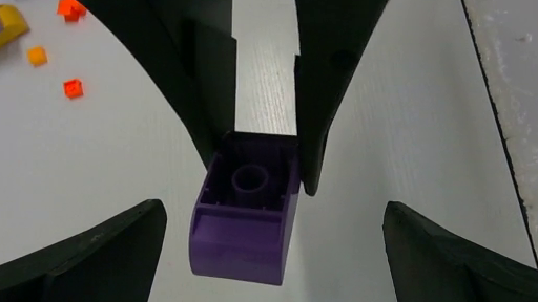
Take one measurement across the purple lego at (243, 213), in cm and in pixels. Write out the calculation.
True span ≈ 5.7 cm
Edges: (235, 279), (254, 133)
Span in pixels = √((254 - 235)² + (279 - 133)²) = 147 px
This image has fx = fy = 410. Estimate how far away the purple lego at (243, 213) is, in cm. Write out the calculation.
Distance = focal length × true span / span in pixels = 410 × 5.7 / 147 = 15.9 cm
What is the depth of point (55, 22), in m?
0.460
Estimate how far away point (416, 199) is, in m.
0.382
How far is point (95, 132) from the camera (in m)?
0.426
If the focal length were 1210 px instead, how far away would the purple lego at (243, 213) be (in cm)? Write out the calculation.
Distance = focal length × true span / span in pixels = 1210 × 5.7 / 147 = 46.9 cm
